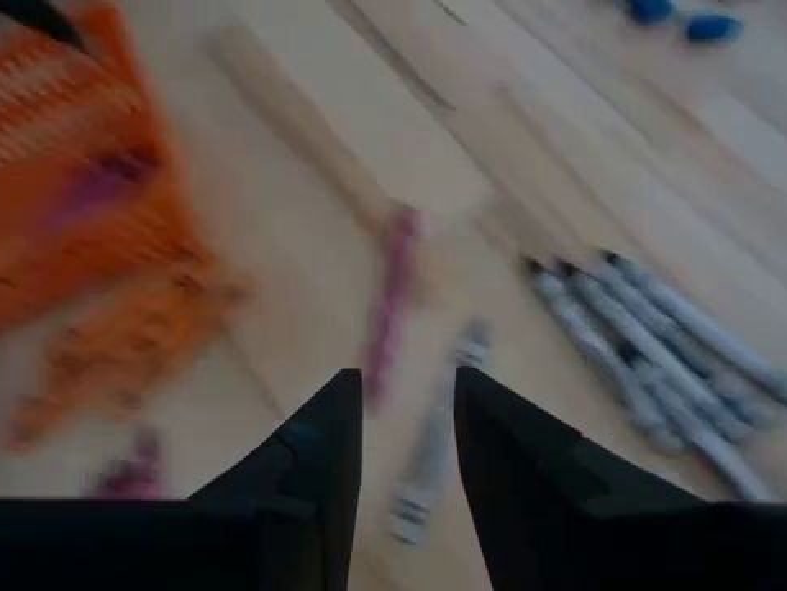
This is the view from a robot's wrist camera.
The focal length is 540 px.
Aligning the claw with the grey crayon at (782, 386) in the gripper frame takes 14.7 cm to the right and 4.4 cm down.
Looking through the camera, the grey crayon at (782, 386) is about 19.6 cm away.
